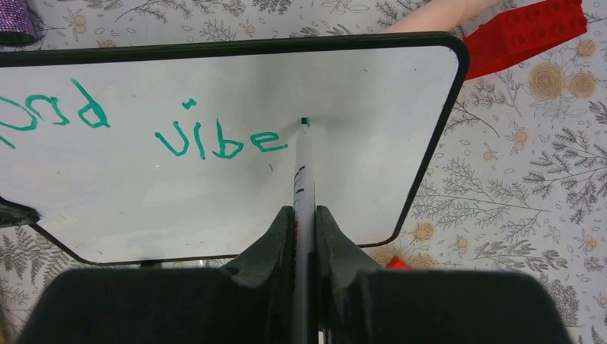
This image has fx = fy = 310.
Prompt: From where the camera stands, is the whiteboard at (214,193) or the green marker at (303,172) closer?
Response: green marker

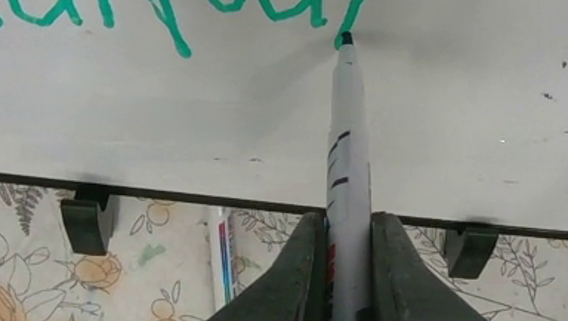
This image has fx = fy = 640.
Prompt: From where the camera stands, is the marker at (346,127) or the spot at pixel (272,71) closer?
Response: marker at (346,127)

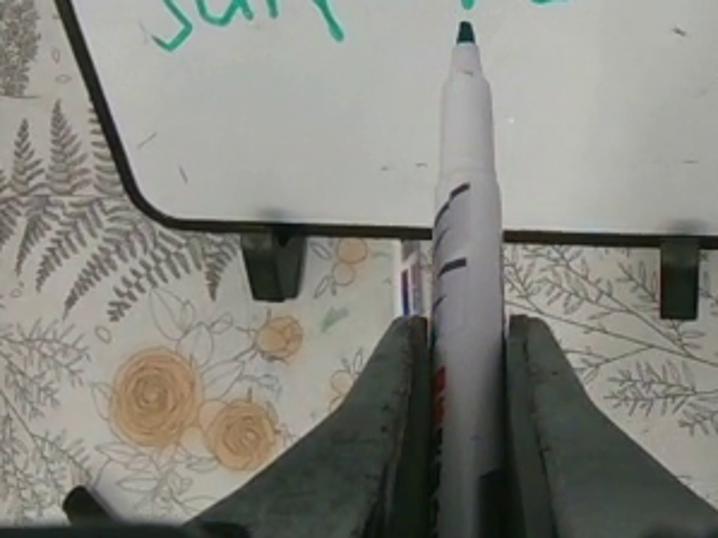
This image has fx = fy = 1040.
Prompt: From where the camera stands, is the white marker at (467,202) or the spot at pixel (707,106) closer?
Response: white marker at (467,202)

